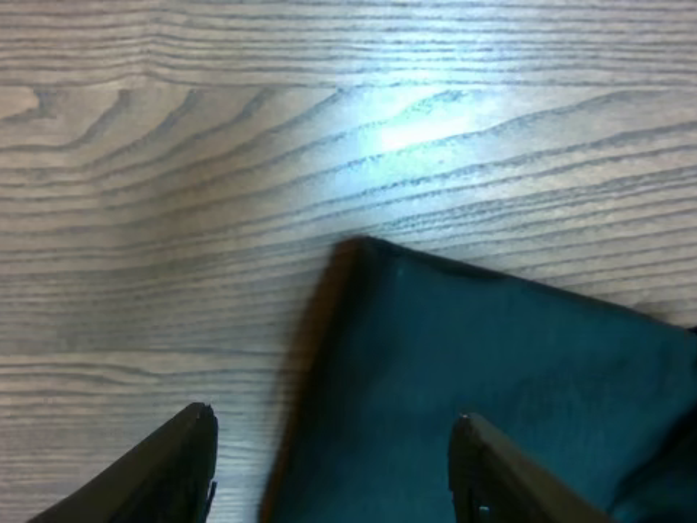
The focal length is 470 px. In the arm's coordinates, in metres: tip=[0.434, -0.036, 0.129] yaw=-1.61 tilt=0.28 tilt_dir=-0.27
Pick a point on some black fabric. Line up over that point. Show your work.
Black fabric: pixel (641, 401)
Where the gripper would land: (316, 280)
Gap right in the image ≈ 0.171 m
Gap up in the image ≈ -0.065 m
Image right, in the arm's axes = (cos(yaw), sin(yaw)) = (cos(-1.61), sin(-1.61)) = (-0.039, -0.999)
Image up, in the arm's axes = (-sin(yaw), cos(yaw)) = (0.999, -0.039)
Move = gap right * image right + gap up * image up = 0.171 * (-0.039, -0.999) + (-0.065) * (0.999, -0.039) = (-0.072, -0.168) m
New position = tip + move = (0.434, -0.036) + (-0.072, -0.168) = (0.362, -0.204) m
Length of the move = sqrt((-0.072)^2 + (-0.168)^2) = 0.183 m
Lined up to begin with (within 0.02 m)? 0.183 >= 0.02, so no
